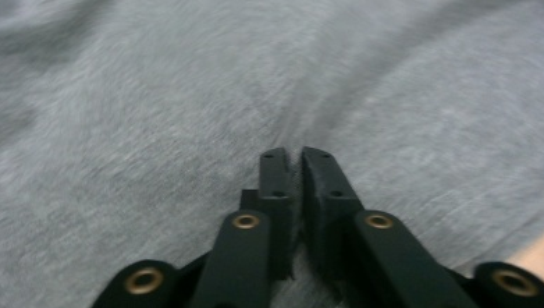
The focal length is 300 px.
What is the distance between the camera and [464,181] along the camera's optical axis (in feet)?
0.35

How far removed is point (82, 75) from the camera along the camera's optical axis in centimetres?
13.5

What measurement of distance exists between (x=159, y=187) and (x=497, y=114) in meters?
0.14

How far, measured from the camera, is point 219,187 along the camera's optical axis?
10.6cm

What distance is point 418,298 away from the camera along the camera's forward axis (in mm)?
49

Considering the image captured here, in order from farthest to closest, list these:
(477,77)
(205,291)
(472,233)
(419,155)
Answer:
(477,77), (419,155), (472,233), (205,291)

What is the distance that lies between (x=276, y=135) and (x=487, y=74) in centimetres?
10.6

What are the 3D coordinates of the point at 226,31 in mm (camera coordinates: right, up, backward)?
(-24, 63, -155)

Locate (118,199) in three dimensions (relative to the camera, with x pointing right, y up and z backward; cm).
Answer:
(-5.1, -1.5, -9.9)

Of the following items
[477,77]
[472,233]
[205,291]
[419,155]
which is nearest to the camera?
[205,291]

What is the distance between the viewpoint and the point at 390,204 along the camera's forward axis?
0.10 meters

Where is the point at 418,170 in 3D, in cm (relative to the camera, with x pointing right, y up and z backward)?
(5.2, -0.6, -10.9)

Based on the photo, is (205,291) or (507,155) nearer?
(205,291)

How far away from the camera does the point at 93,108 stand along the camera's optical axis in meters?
0.12

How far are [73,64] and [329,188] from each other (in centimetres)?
13.5

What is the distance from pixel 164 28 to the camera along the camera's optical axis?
0.16 metres

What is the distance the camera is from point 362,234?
0.217ft

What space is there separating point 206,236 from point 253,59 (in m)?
0.09

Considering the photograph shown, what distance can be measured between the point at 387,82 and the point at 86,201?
13.1 cm

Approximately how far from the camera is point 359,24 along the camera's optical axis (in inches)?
6.34

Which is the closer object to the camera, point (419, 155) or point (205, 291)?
point (205, 291)

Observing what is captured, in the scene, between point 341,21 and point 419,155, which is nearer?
point 419,155

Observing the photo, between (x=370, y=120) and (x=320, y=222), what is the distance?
65 mm
